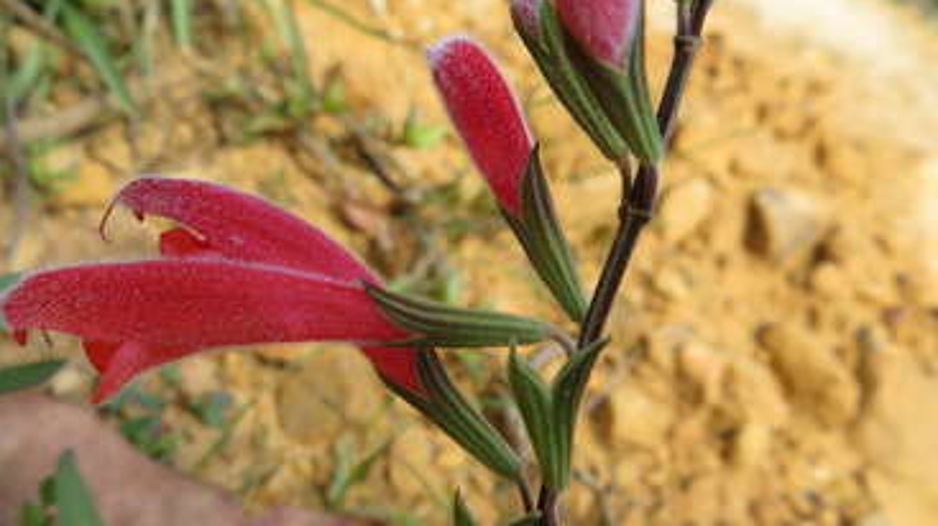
camera proximity the tubular red flower near (213, 289) vs point (604, 422):
the tubular red flower near (213, 289)
distance camera to point (826, 376):
27 centimetres
measured distance point (906, 330) to the tubular red flower near (213, 289):
21 centimetres
camera-to-green sepal near (458, 323) distance:
11 centimetres
